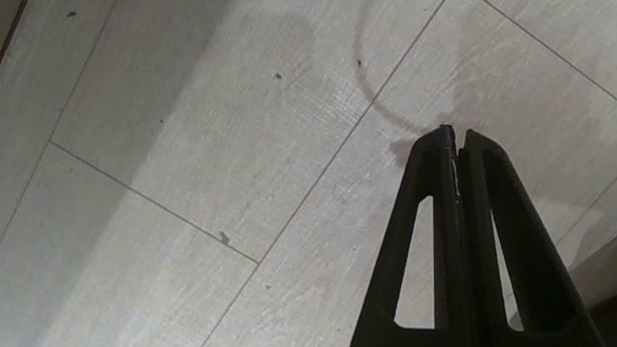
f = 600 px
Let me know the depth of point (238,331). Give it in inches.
22.3 in.

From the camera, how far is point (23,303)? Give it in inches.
23.3 in.

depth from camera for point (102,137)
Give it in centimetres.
51.0 cm.

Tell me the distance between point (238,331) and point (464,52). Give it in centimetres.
32.5 cm.

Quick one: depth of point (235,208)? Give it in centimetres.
51.7 cm.

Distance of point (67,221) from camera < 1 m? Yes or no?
Yes.

